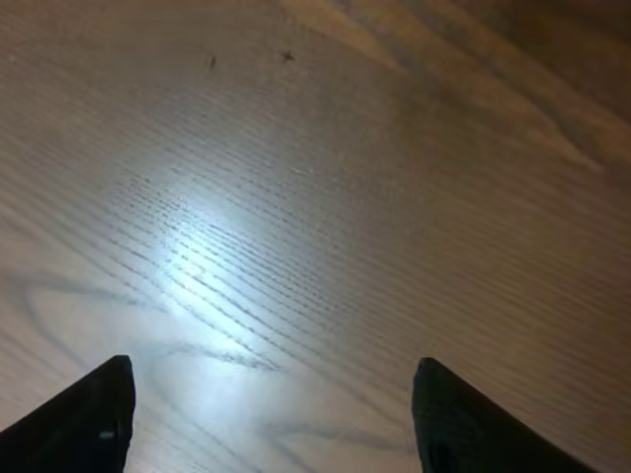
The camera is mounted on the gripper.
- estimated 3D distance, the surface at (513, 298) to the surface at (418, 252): 2.2 inches
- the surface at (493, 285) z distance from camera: 9.3 inches
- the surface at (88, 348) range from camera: 10.6 inches
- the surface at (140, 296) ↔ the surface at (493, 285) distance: 8.0 inches
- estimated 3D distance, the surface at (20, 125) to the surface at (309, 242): 7.1 inches
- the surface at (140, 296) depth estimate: 10.0 inches
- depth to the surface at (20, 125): 9.0 inches
